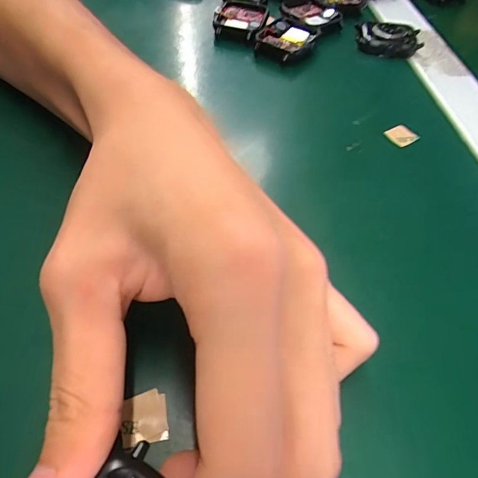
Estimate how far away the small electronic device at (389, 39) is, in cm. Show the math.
Endpoints: (355, 39), (423, 43)
Real span ≈ 5.2 cm
Apparent span = √((423 - 355)² + (43 - 39)²) = 68 px
Focal length ≈ 390 px
Depth = focal length × real span / apparent span = 390 × 5.2 / 68 = 29.8 cm
